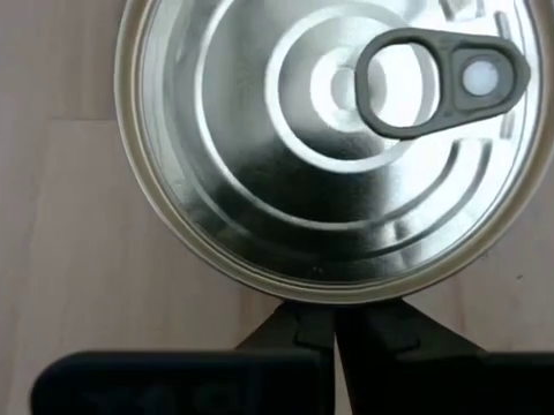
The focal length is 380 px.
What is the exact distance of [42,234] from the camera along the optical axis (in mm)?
135

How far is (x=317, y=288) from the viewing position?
80 mm

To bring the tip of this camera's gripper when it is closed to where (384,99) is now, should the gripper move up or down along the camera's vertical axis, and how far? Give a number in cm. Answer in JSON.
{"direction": "up", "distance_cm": 4.3}

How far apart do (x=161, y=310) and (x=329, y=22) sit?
3.98 inches

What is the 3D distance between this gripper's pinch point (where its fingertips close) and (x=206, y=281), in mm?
46

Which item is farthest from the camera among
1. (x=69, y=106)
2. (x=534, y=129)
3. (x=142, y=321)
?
(x=69, y=106)

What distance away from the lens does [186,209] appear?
0.277 ft

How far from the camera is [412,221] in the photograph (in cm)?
8.3

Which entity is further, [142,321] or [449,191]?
[142,321]

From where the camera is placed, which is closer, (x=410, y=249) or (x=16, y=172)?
(x=410, y=249)

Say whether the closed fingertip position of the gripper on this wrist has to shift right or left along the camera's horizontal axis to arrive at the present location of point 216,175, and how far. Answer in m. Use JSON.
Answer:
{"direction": "left", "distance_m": 0.029}

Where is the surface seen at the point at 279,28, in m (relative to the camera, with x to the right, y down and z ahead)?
(0.001, -0.041, 0.087)

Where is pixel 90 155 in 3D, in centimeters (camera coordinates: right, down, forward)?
(-6.9, -1.9, 14.3)

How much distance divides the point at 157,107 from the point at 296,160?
0.110 feet

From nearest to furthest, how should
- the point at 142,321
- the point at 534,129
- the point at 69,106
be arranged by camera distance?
the point at 534,129
the point at 142,321
the point at 69,106

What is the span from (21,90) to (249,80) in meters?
0.113

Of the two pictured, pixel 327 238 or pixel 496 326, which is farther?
pixel 496 326

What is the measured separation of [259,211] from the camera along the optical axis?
0.085 metres

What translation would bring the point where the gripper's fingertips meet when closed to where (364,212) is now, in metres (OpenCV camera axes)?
(0.004, -0.018, -0.024)

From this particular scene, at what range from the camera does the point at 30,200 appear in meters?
0.138

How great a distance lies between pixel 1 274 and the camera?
0.131 m

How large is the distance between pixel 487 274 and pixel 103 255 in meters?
0.136

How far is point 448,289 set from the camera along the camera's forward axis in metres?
0.130

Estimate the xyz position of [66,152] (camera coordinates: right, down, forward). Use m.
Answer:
(-0.078, -0.020, 0.143)

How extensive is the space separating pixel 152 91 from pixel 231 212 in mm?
33

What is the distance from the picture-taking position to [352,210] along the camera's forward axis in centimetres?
8.4
